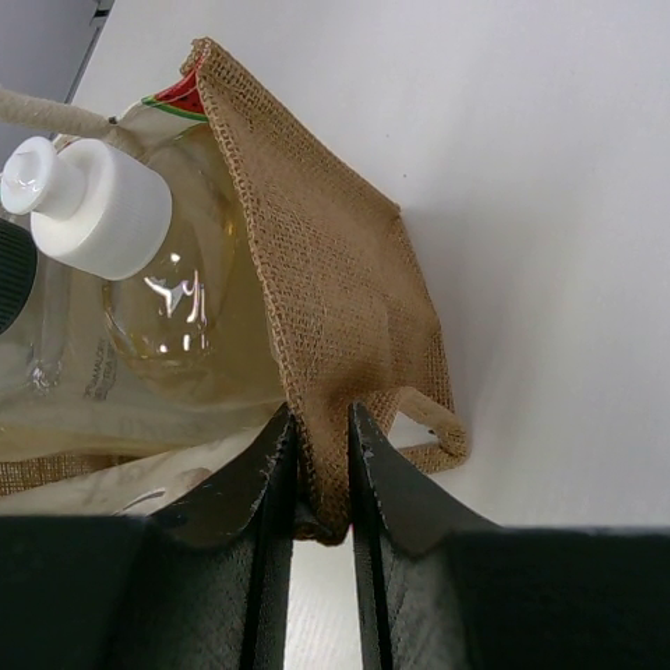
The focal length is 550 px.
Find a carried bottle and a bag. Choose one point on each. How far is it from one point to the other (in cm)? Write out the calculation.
Carried bottle: pixel (159, 229), depth ≈ 13.7 cm
Bag: pixel (355, 321), depth ≈ 16.3 cm
Difference across the image ≈ 5.4 cm
Depth difference = 16.3 − 13.7 = 2.6 cm
Total distance = √(difference across the image² + depth difference²) = √(5.4² + 2.6²) = 6.0 cm
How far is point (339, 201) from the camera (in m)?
0.213
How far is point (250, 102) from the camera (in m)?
0.163
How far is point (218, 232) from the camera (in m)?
0.156
